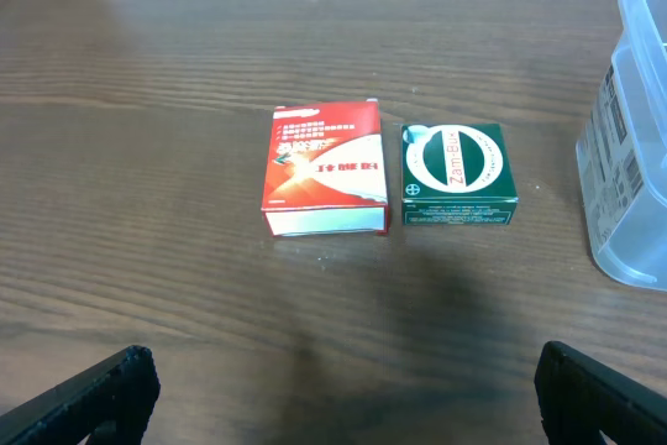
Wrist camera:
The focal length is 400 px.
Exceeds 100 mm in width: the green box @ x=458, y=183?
Nope
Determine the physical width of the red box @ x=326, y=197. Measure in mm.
69
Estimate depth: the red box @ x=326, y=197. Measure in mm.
226
